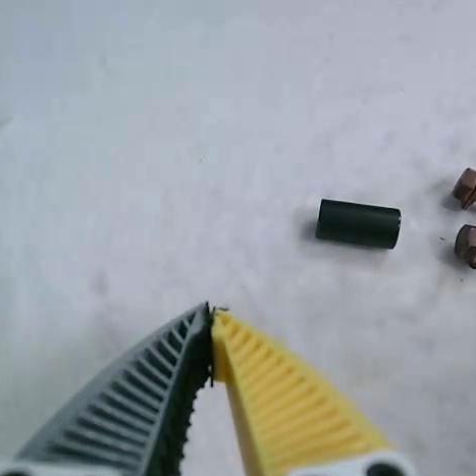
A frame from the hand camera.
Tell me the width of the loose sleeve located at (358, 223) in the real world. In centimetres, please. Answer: 1.7 cm
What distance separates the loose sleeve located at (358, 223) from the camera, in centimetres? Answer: 18.5 cm
